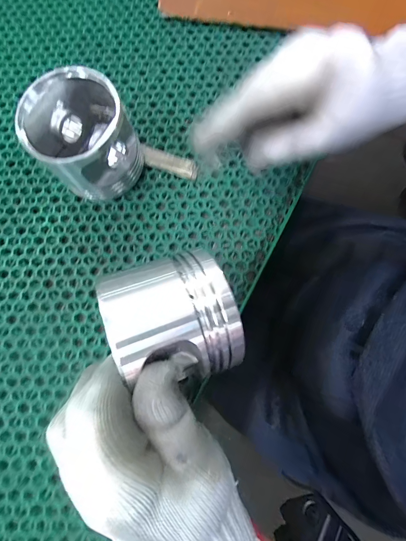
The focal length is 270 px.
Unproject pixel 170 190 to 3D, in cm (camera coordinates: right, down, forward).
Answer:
(-3.2, -7.7, 25.7)

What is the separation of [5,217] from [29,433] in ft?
0.626

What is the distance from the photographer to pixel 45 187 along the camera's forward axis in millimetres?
258

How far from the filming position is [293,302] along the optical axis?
386mm

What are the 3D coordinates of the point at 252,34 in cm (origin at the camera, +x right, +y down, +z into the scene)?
(5.4, -25.5, 28.8)

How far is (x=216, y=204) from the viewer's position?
0.834 ft

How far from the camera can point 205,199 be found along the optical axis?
256 mm

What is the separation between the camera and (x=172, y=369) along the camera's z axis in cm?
12.9

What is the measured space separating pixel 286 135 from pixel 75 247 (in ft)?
0.651

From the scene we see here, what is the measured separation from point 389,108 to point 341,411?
0.879 ft

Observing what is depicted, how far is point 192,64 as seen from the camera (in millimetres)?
283

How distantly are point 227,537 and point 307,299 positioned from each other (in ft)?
0.974

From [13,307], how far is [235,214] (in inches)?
8.51

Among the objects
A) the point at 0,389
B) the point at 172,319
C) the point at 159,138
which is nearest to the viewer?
the point at 172,319

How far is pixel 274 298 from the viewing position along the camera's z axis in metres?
0.398

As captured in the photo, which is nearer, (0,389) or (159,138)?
(0,389)

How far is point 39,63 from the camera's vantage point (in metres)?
0.290

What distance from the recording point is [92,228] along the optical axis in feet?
0.820

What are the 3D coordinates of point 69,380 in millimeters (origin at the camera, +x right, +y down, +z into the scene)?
(-111, 92, 221)

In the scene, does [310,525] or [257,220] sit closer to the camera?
[310,525]

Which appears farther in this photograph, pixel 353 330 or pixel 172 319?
pixel 353 330

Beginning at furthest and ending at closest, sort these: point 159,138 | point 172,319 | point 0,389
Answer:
1. point 159,138
2. point 0,389
3. point 172,319

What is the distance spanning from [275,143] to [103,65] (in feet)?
0.777
